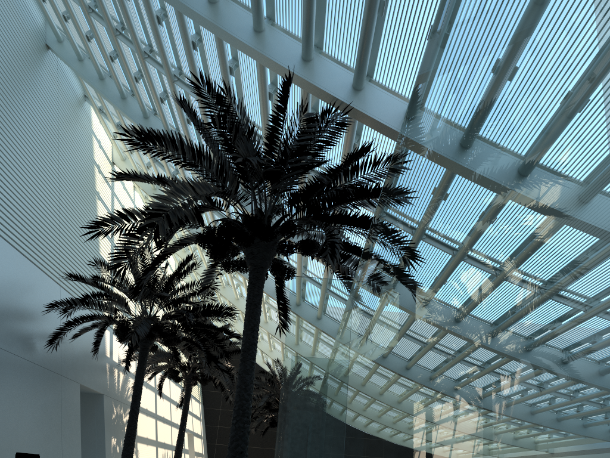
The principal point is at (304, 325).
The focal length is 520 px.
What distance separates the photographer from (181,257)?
2692 cm

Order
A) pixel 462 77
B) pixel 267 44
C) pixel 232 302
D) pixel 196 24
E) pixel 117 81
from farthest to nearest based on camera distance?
pixel 232 302 > pixel 117 81 > pixel 196 24 > pixel 267 44 > pixel 462 77

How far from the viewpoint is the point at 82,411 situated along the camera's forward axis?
54.4 ft

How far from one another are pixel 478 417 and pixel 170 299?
14271 mm

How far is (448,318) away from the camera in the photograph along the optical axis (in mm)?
1312

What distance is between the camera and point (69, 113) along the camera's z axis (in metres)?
17.0

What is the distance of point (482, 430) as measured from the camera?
3.32ft

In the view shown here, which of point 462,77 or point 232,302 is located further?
point 232,302

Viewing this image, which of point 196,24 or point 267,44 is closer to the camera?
point 267,44

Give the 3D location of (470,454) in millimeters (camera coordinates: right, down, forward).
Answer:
(340, 263, 1065)

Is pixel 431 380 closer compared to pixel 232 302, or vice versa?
pixel 431 380

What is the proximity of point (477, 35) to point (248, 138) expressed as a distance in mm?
5879

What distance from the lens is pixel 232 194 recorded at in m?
6.98

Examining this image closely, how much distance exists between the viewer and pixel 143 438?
20718 millimetres

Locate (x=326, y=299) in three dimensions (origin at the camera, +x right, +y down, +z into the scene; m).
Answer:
(0.17, -0.21, 4.12)

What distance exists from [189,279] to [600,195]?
33428mm

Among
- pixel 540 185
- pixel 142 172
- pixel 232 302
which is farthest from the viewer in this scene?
pixel 232 302

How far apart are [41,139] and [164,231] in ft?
35.2

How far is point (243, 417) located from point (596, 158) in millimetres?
6743

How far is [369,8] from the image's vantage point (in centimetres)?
672

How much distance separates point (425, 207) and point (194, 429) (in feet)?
106

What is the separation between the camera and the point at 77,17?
13.4 m

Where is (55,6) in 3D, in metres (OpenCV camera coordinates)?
(-6.60, -8.43, 13.74)
